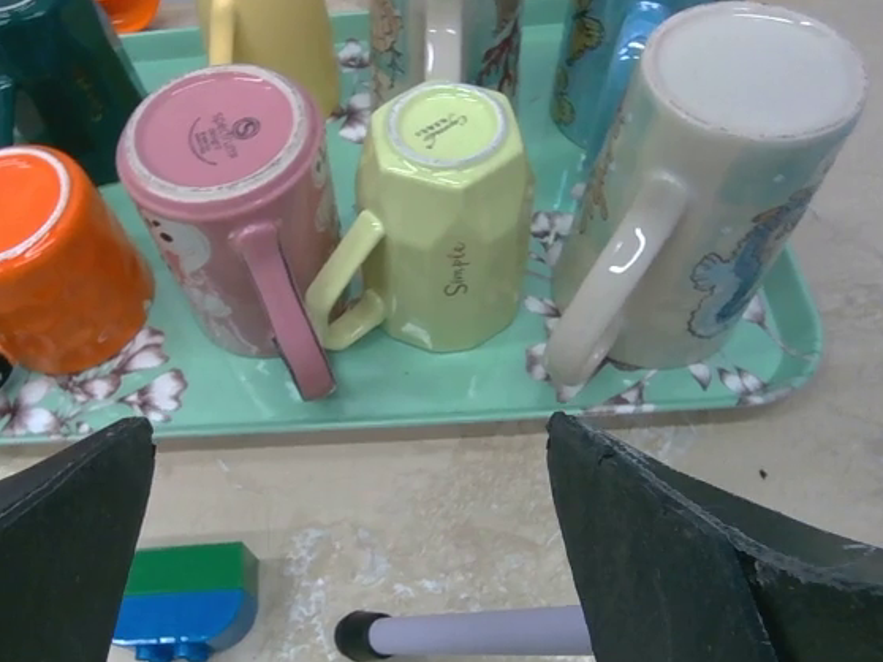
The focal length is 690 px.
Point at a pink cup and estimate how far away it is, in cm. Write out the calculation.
Pixel: (219, 157)
Edge pixels: (176, 276), (333, 192)
Apparent span = sqrt((333 - 176)**2 + (276 - 192)**2) = 178 px
Physical span ~ 7.7 cm
Distance = focal length * physical span / apparent span = 690 * 7.7 / 178 = 29.8 cm
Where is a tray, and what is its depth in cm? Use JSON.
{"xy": [211, 393], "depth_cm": 35.0}
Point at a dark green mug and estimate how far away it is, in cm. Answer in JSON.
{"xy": [51, 62], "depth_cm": 36.1}
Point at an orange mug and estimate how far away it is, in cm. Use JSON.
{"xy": [29, 252], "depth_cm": 29.8}
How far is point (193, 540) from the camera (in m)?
0.318
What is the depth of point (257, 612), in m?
0.299
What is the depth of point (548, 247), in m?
0.375
